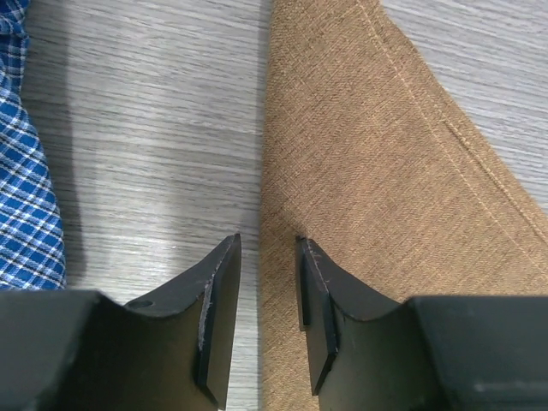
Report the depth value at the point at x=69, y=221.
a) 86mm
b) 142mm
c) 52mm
b) 142mm
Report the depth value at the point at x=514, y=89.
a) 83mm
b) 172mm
b) 172mm
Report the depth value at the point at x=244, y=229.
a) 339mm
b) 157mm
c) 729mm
b) 157mm
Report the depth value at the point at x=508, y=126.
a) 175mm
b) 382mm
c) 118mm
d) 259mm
a) 175mm
